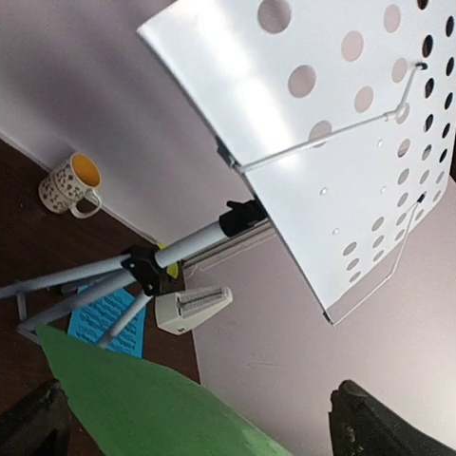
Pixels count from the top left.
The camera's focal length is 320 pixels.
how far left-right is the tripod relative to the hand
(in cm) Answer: left: 6.1
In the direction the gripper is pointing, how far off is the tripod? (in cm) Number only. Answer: 22.4
